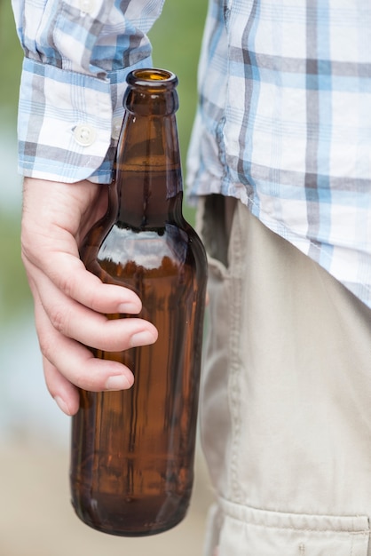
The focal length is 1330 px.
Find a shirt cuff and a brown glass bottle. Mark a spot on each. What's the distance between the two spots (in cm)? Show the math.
Shirt cuff: pixel (69, 122), depth ≈ 65.6 cm
Brown glass bottle: pixel (173, 300), depth ≈ 66.4 cm
Difference across the image ≈ 10.2 cm
Depth difference = 66.4 - 65.6 = 0.8 cm
Straight-line distance = sqrt(difference across the image^2 + depth difference^2) = sqrt(10.2^2 + 0.8^2) = 10.2 cm
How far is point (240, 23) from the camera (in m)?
0.63
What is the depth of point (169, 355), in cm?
66.6
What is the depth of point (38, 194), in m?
0.65
